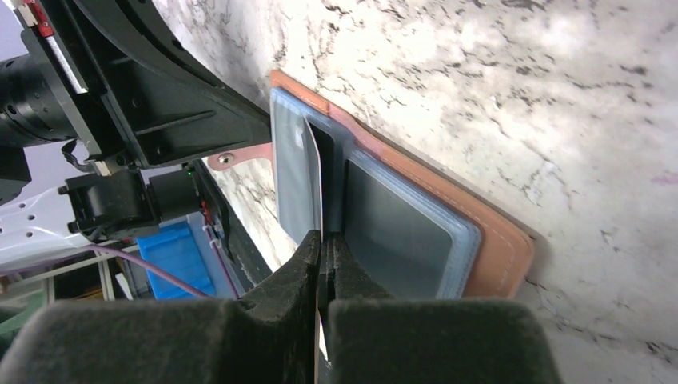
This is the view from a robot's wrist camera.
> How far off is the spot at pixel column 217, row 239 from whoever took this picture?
It's about 21.1in away.
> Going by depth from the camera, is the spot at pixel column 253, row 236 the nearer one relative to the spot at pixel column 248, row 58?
no
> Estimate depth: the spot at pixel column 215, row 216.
Its depth is about 17.5in.
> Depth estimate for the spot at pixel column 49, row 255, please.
15.5in from the camera.
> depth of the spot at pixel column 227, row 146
It's 8.2in away.
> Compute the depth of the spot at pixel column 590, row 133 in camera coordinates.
Looks like 2.9in.
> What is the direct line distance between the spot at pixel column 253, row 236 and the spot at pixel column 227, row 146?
The distance is about 6.0in.
